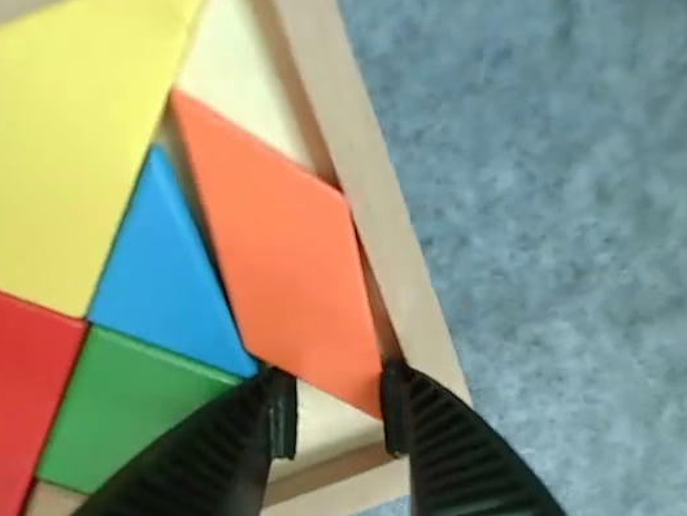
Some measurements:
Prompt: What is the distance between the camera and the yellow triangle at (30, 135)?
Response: 9.5 cm.

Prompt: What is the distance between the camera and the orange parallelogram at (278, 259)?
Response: 10.9 cm.

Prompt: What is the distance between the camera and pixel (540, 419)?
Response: 13.1 cm.

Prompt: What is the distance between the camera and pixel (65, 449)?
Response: 11.7 cm.

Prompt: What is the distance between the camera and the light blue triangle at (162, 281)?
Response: 10.8 cm.

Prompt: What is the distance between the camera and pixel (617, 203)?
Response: 11.9 cm.

